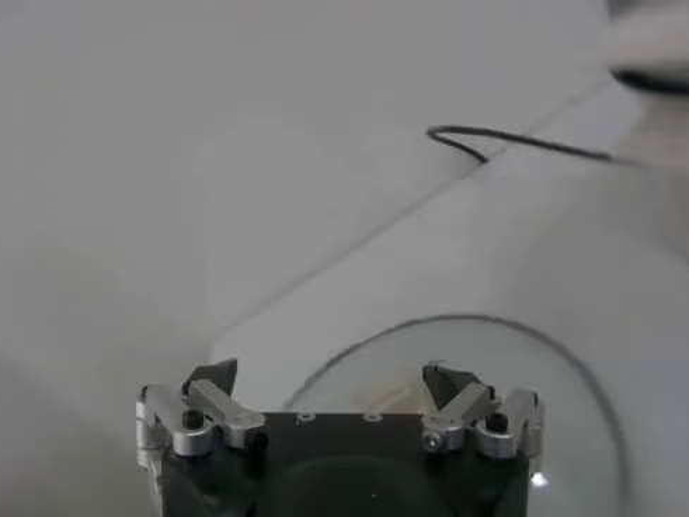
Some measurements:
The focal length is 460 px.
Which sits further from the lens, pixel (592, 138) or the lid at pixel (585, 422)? Pixel (592, 138).
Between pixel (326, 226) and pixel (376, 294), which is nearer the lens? Pixel (376, 294).
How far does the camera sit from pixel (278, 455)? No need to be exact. 15 cm.
